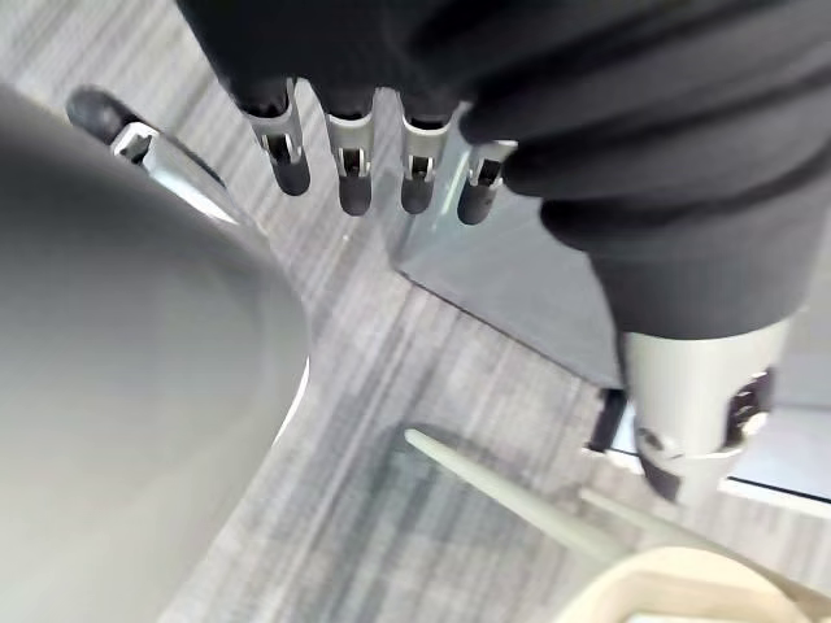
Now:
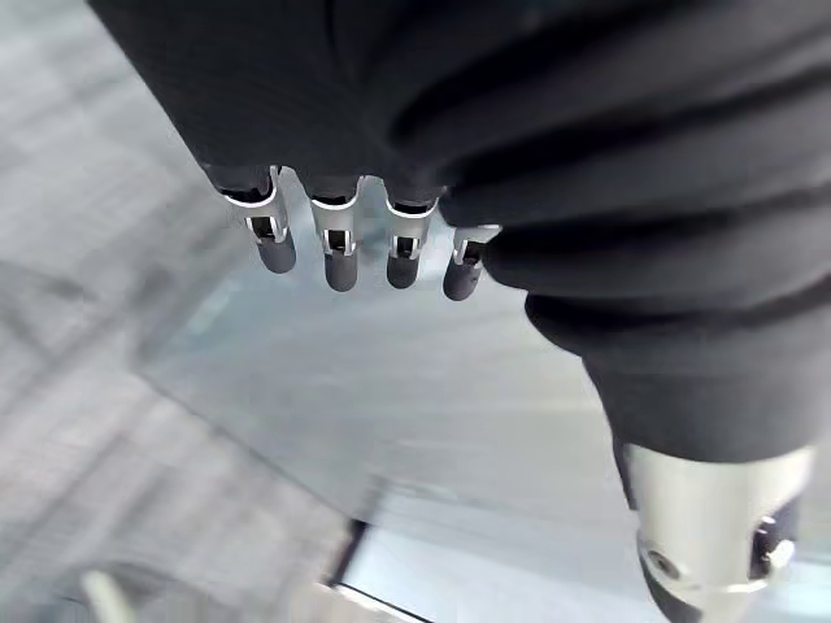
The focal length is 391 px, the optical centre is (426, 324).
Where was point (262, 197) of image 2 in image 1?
on the gripper
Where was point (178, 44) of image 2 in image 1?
on the gripper
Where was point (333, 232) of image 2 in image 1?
moved
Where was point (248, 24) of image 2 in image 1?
on the gripper
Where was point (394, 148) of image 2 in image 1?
on the gripper
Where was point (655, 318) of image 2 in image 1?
on the gripper
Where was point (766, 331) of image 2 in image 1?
moved
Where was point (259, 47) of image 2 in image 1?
on the gripper
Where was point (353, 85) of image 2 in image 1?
on the gripper
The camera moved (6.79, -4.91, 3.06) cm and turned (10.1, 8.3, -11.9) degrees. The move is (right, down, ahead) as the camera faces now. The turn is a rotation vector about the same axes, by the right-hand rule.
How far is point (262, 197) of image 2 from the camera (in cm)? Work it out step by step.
In image 1: it moves with the camera, so can't triangulate
Depth ≈ 12.2 cm
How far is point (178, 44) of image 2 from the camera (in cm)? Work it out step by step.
In image 1: it moves with the camera, so can't triangulate
Depth ≈ 6.4 cm
